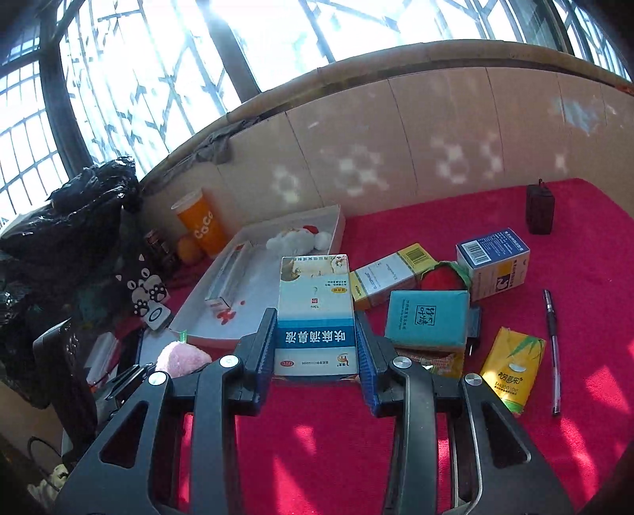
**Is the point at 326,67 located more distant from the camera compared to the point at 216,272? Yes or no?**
no

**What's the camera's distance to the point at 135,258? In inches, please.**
20.2 in

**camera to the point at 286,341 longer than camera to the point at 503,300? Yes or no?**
no

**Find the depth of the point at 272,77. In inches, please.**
18.8 in

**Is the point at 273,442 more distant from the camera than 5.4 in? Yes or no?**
yes

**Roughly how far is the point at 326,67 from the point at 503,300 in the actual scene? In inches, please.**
18.5 in

